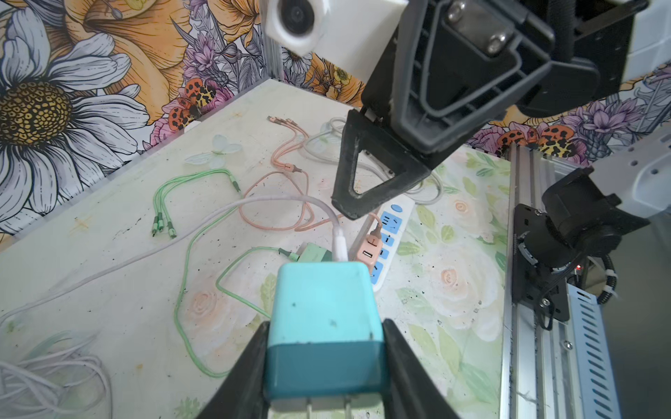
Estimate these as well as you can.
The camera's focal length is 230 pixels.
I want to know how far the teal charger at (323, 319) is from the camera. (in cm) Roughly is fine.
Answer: 8 centimeters.
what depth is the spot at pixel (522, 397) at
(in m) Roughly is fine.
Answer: 0.29 meters.
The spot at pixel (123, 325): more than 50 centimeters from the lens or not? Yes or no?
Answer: No.
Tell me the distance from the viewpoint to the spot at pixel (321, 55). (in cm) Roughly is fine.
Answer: 15 centimeters.
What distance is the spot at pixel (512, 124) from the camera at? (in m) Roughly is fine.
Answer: 0.58 meters.
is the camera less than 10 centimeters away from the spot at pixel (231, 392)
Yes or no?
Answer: Yes.
